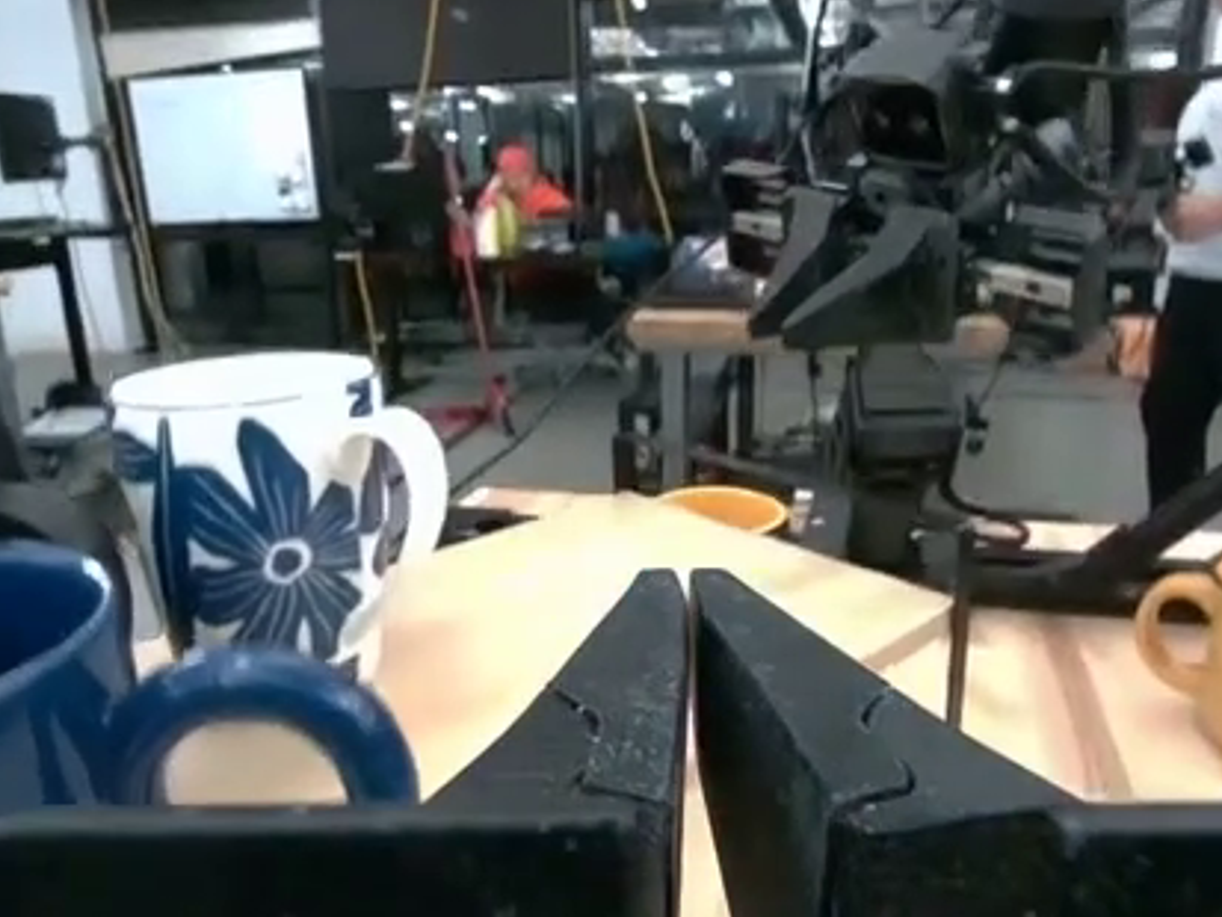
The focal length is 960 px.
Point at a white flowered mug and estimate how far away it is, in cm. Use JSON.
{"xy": [261, 439], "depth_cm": 25.2}
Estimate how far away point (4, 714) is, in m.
0.14
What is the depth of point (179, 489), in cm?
24.9
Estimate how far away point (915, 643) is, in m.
0.38
